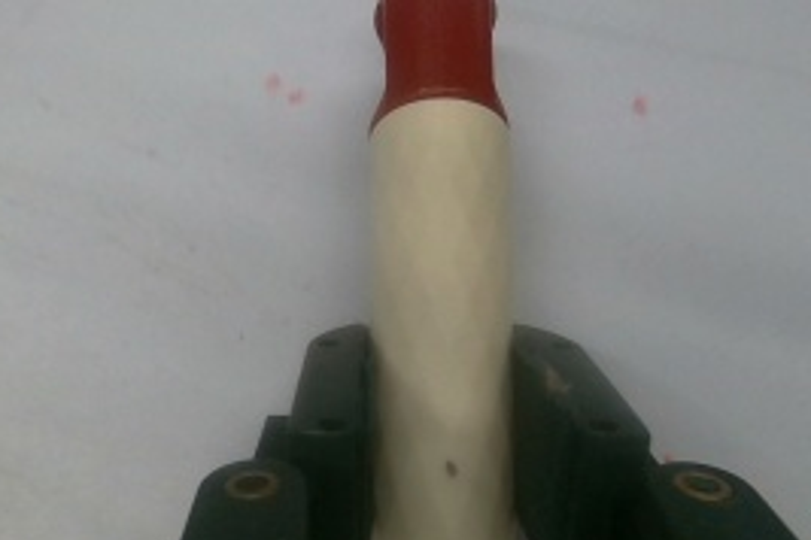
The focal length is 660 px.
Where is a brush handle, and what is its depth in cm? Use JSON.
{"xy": [438, 304], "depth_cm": 9.0}
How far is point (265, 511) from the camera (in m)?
0.068
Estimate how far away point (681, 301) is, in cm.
12.1
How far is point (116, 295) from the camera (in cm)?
12.5
